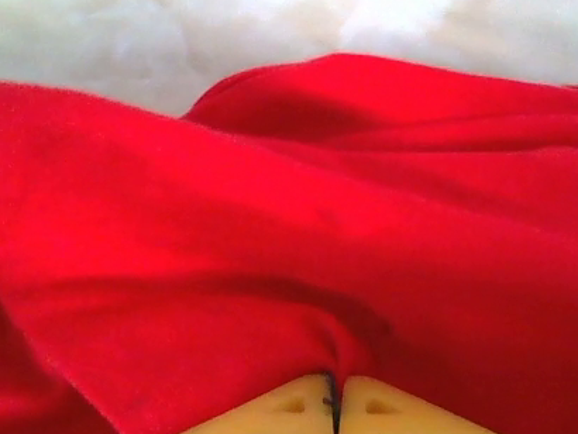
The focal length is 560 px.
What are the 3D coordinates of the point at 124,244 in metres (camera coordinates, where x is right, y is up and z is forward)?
(-0.031, -0.005, 0.108)

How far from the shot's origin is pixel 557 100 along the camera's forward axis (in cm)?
12.5

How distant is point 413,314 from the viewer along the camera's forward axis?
0.109 m

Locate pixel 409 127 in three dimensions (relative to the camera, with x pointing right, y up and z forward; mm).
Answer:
(29, 21, 129)

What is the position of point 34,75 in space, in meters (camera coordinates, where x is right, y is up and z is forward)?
(-0.077, 0.043, 0.173)

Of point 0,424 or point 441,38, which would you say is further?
point 441,38

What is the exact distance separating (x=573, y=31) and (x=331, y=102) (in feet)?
0.297

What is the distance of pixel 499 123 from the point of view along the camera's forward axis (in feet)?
0.408

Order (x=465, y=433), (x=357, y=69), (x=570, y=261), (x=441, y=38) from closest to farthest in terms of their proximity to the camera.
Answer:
(x=465, y=433), (x=570, y=261), (x=357, y=69), (x=441, y=38)

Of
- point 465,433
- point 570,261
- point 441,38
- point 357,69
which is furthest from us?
point 441,38

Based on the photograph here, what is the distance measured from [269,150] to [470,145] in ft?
0.154

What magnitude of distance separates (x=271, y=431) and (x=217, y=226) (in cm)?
4.3

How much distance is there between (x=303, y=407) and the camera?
0.266 feet

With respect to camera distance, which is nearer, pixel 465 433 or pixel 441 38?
pixel 465 433

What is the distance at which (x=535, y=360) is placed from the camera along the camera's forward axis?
0.350 feet

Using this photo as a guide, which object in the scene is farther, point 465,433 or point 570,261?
point 570,261

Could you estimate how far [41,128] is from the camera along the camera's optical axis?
4.19 inches

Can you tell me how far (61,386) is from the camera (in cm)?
11.3

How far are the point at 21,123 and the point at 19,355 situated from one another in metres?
0.047

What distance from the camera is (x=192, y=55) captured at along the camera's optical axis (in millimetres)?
171

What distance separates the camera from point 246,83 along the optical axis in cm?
13.6

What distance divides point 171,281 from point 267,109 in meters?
0.050

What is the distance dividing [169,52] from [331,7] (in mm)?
52
